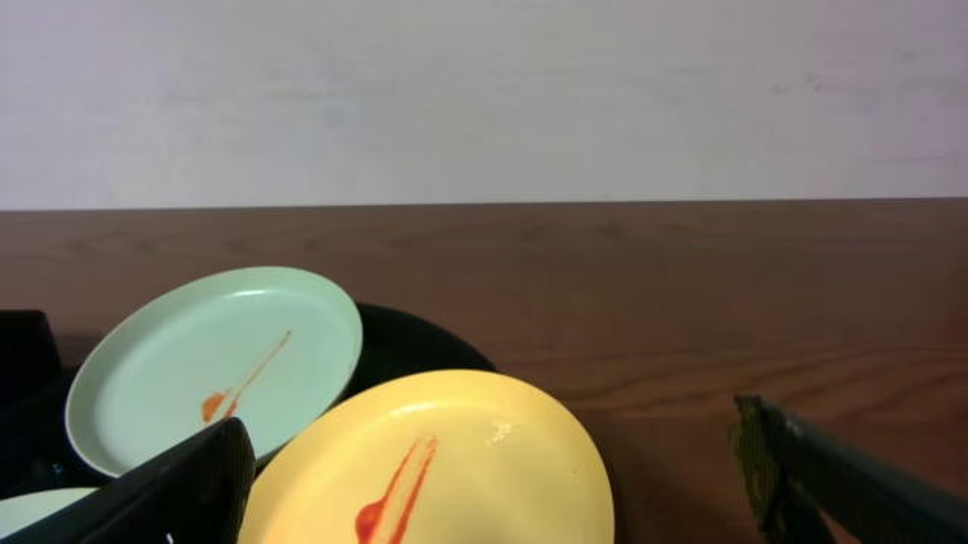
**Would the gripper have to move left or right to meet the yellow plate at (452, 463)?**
left

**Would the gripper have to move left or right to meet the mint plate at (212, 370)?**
left

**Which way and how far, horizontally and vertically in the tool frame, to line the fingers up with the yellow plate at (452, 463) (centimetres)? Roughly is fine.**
2 centimetres to the left, 14 centimetres down

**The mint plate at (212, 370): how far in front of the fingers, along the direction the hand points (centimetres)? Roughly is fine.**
21 centimetres

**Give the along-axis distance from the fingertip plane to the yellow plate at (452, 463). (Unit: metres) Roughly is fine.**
0.13 metres

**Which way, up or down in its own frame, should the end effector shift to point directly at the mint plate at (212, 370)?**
down

